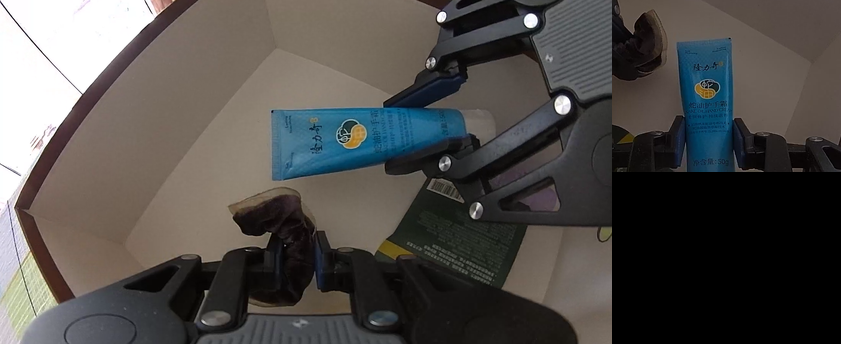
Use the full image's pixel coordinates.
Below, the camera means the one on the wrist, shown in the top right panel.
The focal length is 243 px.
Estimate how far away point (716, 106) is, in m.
0.140
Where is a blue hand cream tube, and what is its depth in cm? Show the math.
Location: (707, 87)
Opposite edges: (684, 114), (732, 111)
Size in pixels = √((732 − 684)² + (114 − 111)²) = 48 px
Physical size ≈ 2.8 cm
Distance from the camera = focal length × physical size / size in pixels = 243 × 2.8 / 48 = 14.2 cm
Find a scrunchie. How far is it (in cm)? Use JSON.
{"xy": [645, 42], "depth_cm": 18.1}
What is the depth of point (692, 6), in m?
0.280
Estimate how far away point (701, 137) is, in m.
0.129
